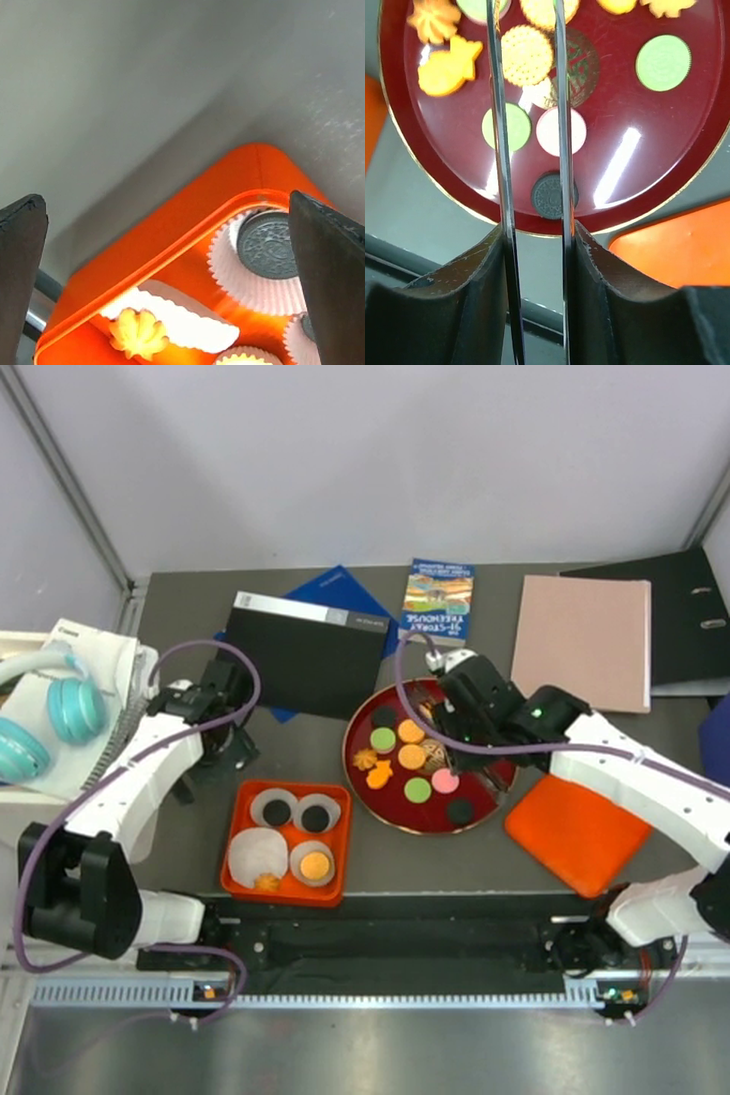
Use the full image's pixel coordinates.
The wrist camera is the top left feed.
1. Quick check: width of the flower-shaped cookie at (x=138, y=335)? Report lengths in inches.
1.4 inches
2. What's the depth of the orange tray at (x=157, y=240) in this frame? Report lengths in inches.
I'd estimate 8.5 inches.
